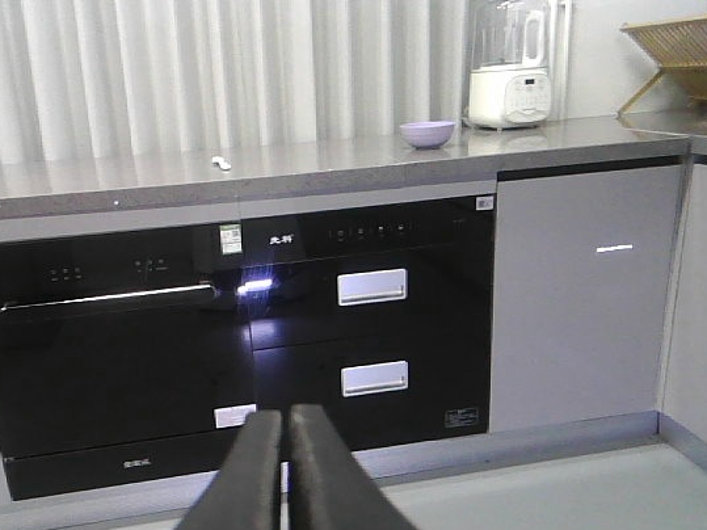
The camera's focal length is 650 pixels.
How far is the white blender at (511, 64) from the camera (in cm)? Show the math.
Actual size: about 22.0 cm
Edge pixels: (471, 64), (547, 64)
Size in the image = 547 - 471 = 76 px
Depth = focal length * actual size / size in the image = 650 * 22.0 / 76 = 188.2 cm
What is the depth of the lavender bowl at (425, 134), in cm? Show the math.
Actual size: about 12.0 cm
Edge pixels: (400, 134), (451, 134)
Size in the image = 451 - 400 = 51 px
Depth = focal length * actual size / size in the image = 650 * 12.0 / 51 = 152.9 cm
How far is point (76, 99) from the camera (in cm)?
188.2
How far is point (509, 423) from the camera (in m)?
1.664
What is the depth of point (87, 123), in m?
1.885
